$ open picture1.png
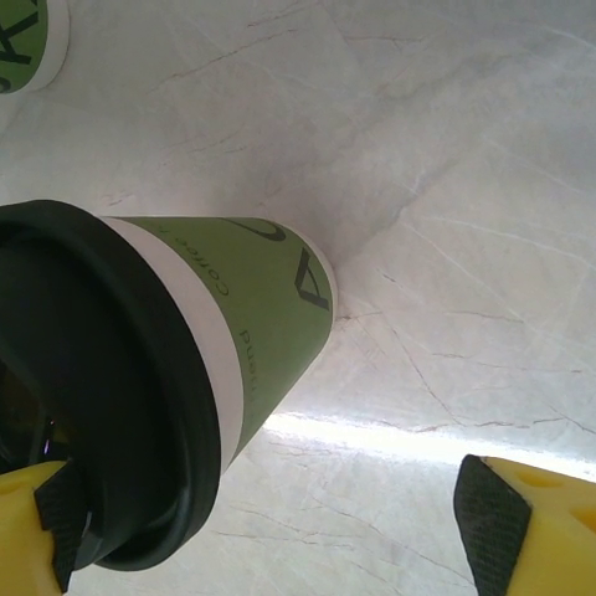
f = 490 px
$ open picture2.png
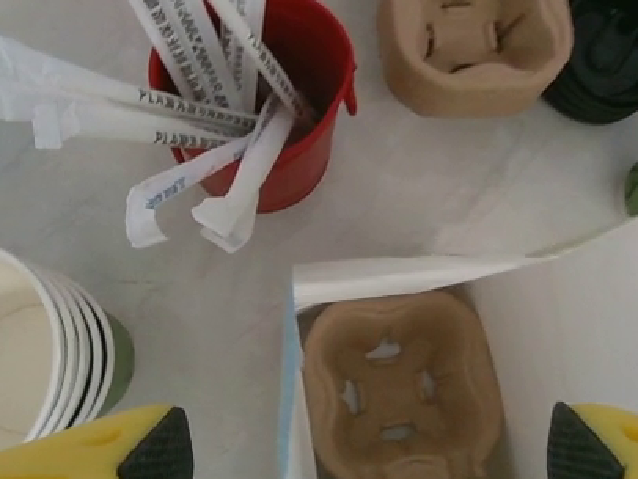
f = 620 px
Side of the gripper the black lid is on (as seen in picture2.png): right
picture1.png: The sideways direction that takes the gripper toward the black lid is left.
